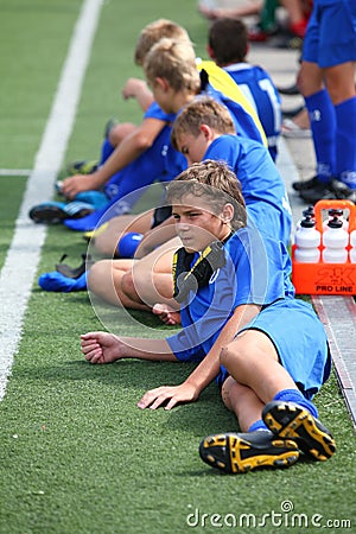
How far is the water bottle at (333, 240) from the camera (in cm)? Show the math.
Edge pixels: (335, 217), (335, 263)
Physical size ~ 22.6 cm
Size in pixels = 263 - 217 = 46 px
Focal length ~ 2190 px
Depth = focal length * physical size / size in pixels = 2190 * 22.6 / 46 = 1076.0 cm
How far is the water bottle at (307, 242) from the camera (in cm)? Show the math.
Edge pixels: (309, 215), (307, 263)
Physical size ~ 23.3 cm
Size in pixels = sqrt((309 - 307)**2 + (263 - 215)**2) = 48 px
Depth = focal length * physical size / size in pixels = 2190 * 23.3 / 48 = 1063.1 cm
